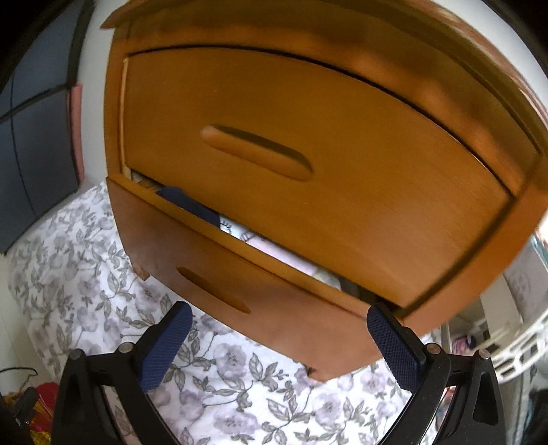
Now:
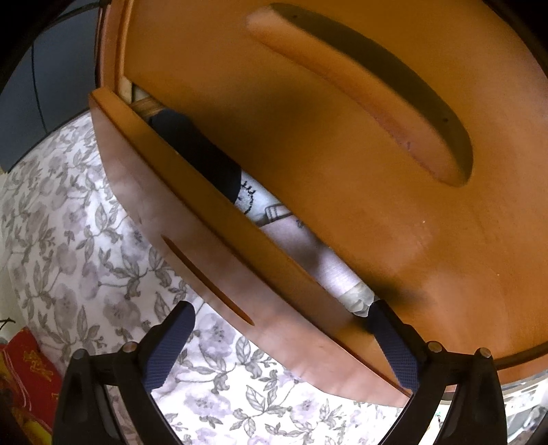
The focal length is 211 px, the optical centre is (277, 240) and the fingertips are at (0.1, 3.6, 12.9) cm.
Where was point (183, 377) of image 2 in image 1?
[208, 402]
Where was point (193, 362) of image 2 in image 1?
[215, 386]
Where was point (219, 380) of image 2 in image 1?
[241, 399]
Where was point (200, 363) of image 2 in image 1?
[221, 386]
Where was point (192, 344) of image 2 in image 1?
[211, 371]
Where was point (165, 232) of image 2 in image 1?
[181, 264]
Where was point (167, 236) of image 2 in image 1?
[183, 265]
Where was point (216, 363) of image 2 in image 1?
[236, 384]
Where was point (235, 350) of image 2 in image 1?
[249, 370]
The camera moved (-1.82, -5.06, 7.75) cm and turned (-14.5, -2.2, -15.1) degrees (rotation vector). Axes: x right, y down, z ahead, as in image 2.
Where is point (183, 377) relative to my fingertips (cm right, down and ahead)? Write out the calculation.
Same point in image 1: (208, 402)
Lens distortion: noticeable, but triangulation still works here
Corrected for the turn = (208, 402) rotated by (14.5, 2.2, 15.1) degrees = (197, 311)
Parallax in y = 311 − 377 = -66 px
Pixels from centre = 311 − 240 = 71 px
Depth = (focal length × move down − pixels from centre × move ahead) ÷ parallax = (211 × (-5.06) − 71 × 7.75) ÷ (-66) = (-1067.66 − 550.25) ÷ (-66) = -1617.91 ÷ (-66) = 24.5 cm
Right of the camera ≈ -14.3 cm
Down from the camera ≈ 20.7 cm
Offset = (right, down, depth) − fingertips = (-14.3, 20.7, 24.5) − (0.1, 3.6, 12.9) = (-14.4, 17.1, 11.6) cm
Between the fingers? no
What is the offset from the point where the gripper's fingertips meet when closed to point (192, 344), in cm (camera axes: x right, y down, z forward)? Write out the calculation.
Same point in image 1: (211, 371)
Lens distortion: too large to triangulate
Depth by eye ≈ 28.3 cm
Right of the camera ≈ -13.4 cm
Down from the camera ≈ 16.3 cm
Offset = (right, down, depth) − fingertips = (-13.4, 16.3, 28.3) − (0.1, 3.6, 12.9) = (-13.5, 12.7, 15.4) cm
Between the fingers? no
